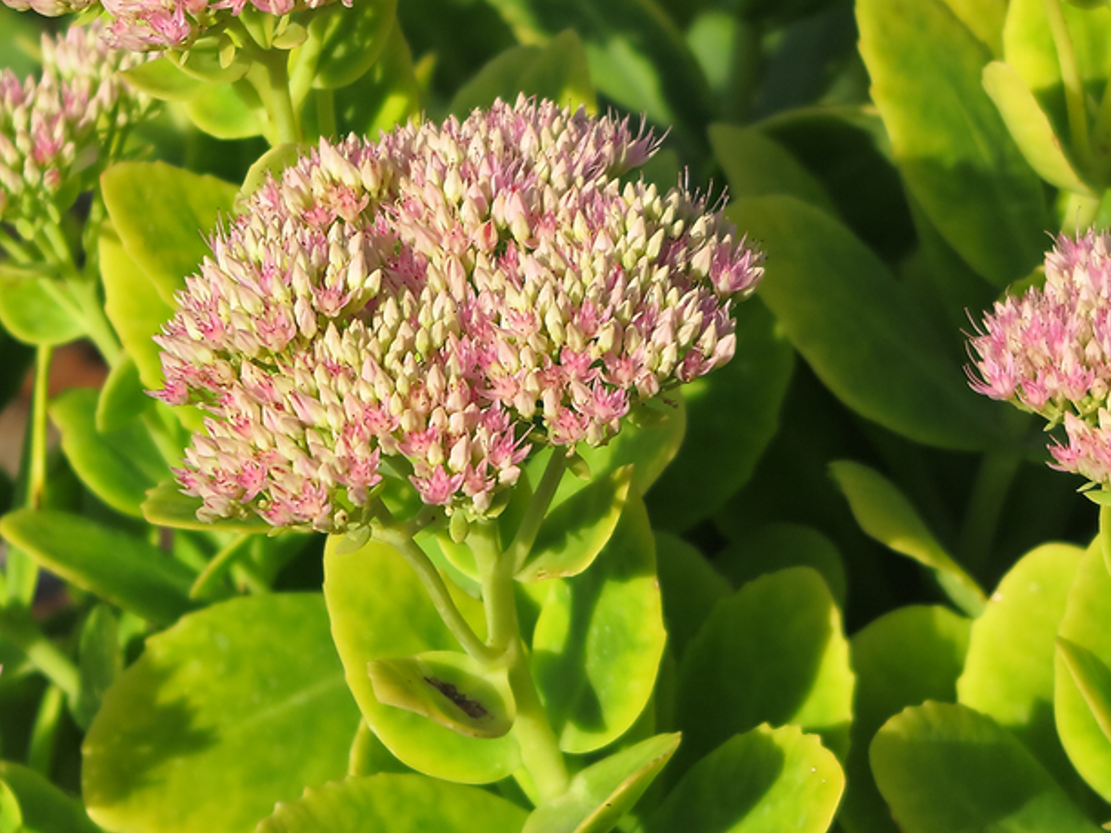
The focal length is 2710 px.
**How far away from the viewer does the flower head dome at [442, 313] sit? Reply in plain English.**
Along the camera's viewing axis, the flower head dome at [442, 313] is 442 mm out.

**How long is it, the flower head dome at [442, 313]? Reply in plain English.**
The longest side of the flower head dome at [442, 313] is approximately 95 mm.

